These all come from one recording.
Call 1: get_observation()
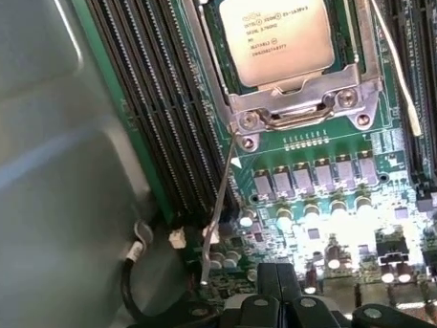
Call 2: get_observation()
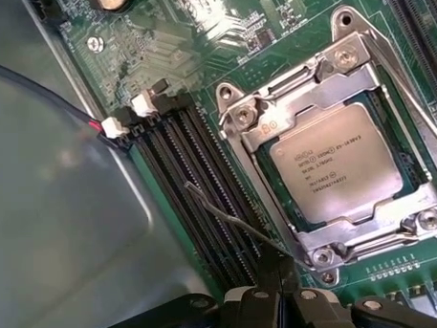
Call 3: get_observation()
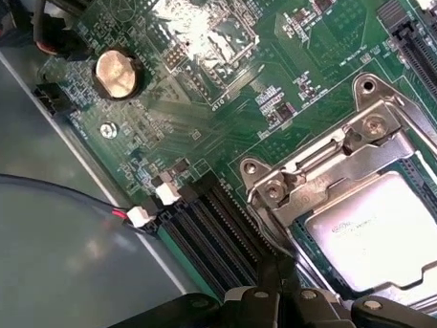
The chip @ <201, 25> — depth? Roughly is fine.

149 millimeters

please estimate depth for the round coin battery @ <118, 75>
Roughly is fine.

164 millimeters

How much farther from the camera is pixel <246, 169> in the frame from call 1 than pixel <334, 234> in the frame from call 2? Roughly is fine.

43 millimeters

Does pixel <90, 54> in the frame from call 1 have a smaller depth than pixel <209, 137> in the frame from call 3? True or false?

false

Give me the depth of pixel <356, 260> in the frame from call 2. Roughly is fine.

156 millimeters

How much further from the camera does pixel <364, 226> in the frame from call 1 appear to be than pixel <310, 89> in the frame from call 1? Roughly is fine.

30 millimeters

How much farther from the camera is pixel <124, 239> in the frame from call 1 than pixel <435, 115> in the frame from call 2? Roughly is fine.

68 millimeters

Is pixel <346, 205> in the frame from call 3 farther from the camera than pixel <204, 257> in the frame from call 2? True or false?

false

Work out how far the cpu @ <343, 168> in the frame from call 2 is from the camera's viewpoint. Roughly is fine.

145 millimeters

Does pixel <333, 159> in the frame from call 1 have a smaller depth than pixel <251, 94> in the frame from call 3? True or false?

false

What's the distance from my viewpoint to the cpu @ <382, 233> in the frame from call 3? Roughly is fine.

137 millimeters

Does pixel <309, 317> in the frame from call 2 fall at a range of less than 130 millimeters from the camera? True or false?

true

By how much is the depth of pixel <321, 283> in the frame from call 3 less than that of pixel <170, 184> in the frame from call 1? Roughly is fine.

52 millimeters

